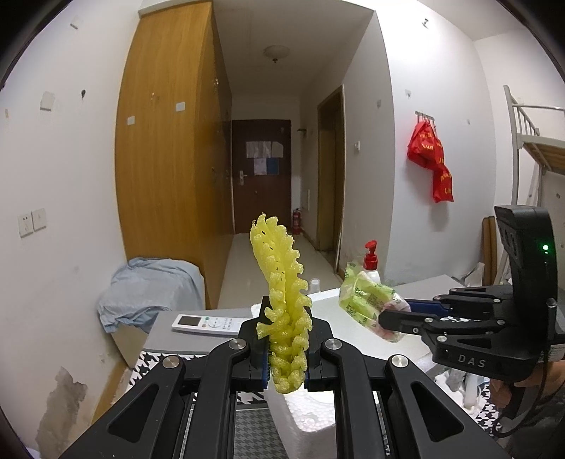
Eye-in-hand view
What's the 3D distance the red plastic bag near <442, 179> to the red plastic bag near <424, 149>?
~301 mm
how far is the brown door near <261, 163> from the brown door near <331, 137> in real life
~1480 mm
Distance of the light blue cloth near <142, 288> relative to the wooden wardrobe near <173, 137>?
~901 mm
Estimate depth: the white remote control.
~428 mm
